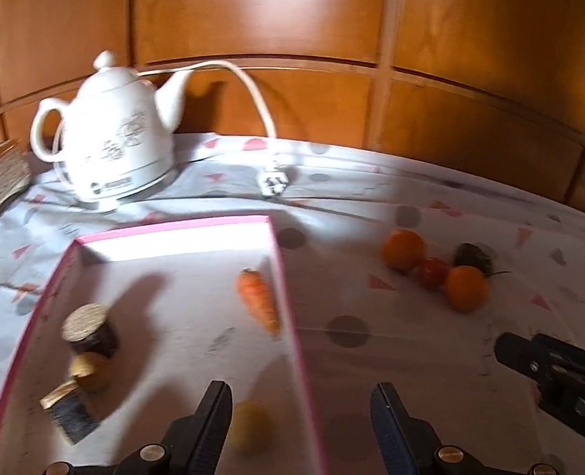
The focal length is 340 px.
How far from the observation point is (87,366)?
6.26 inches

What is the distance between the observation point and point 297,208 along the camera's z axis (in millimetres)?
339

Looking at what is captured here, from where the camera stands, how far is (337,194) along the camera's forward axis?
0.404m

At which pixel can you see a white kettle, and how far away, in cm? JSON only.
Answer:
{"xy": [113, 139], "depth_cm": 33.6}

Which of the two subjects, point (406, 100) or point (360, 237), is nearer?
point (360, 237)

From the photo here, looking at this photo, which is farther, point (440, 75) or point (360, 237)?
point (440, 75)

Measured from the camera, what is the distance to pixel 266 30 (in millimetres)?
410

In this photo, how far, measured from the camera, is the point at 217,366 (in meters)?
0.193

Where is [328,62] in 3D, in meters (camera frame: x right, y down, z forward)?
(0.049, -0.255, 0.434)

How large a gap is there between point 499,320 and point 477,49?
382mm

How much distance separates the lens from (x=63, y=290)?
0.232 metres

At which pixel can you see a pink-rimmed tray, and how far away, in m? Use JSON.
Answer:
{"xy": [281, 302], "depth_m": 0.216}

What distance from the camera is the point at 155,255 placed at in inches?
11.22

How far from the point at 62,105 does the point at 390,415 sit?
470 mm

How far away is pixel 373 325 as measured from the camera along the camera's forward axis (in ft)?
0.759

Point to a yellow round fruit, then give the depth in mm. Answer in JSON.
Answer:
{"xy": [251, 424], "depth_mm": 144}

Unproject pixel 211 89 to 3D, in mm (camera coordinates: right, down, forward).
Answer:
(-121, -229, 464)

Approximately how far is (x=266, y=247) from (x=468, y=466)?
247 millimetres

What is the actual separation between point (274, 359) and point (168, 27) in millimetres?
489
